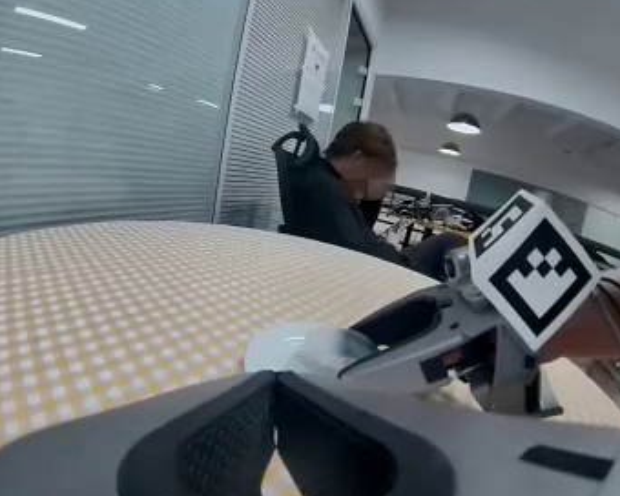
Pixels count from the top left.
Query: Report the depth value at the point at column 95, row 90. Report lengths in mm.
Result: 468 millimeters
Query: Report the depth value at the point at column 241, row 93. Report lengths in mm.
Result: 962 millimeters
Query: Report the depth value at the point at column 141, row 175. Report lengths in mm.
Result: 675 millimeters
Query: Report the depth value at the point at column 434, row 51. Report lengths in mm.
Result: 2335 millimeters
